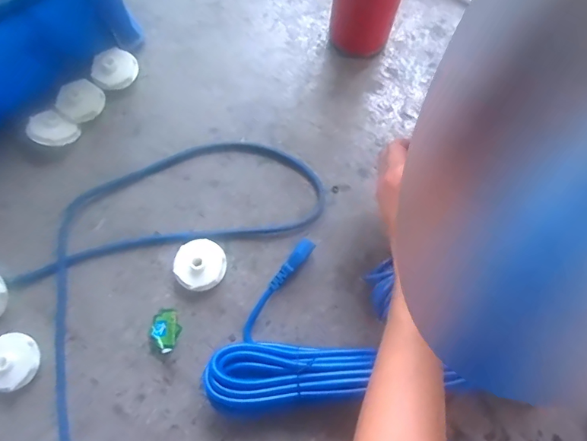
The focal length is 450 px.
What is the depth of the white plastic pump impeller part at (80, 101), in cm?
53.1
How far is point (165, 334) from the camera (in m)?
0.459
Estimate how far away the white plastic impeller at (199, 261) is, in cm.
48.6
